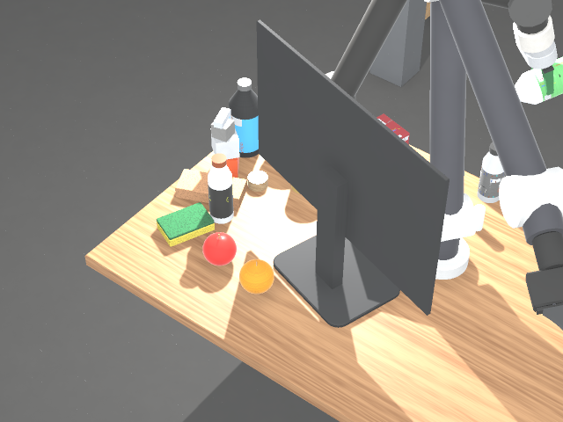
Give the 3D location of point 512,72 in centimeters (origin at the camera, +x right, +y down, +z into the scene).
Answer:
(78.6, -47.2, 388.5)

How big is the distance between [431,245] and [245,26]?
92.11 inches

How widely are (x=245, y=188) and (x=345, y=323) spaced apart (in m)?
0.414

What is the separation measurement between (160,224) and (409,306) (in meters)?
0.526

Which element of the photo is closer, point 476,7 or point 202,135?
point 476,7

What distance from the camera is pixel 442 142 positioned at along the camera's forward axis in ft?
6.784

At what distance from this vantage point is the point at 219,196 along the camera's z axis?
2.285m

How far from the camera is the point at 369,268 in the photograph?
2.237 m

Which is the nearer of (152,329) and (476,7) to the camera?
(476,7)

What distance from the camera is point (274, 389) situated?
2.934 meters

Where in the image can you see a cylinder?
(479, 215)

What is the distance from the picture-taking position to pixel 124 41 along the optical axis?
4.006 m

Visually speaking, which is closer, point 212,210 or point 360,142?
point 360,142

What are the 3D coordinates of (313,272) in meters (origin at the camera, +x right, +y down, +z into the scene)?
(0.063, 0.121, 2.229)

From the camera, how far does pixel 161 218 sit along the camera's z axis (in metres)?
2.313

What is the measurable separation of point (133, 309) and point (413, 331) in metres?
1.187

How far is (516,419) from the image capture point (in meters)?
1.995

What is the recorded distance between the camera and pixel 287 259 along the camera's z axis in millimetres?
2254
